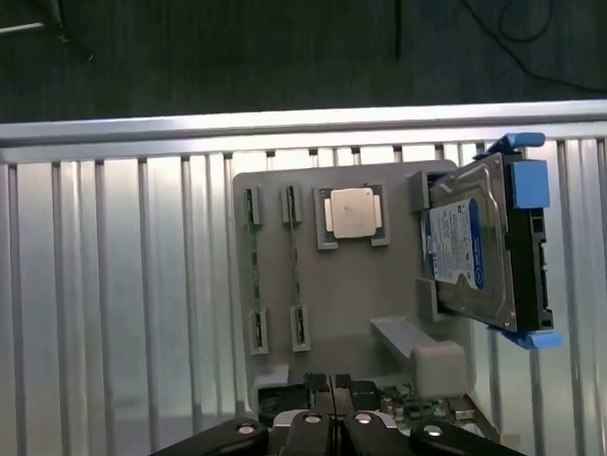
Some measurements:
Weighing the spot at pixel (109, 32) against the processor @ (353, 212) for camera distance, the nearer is the processor @ (353, 212).
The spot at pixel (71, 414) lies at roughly 35.8 centimeters from the camera.
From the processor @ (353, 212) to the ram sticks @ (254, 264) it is 9.9 centimeters.
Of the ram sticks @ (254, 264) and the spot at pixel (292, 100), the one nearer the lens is the ram sticks @ (254, 264).
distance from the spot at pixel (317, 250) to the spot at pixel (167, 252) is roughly 13.8 centimeters
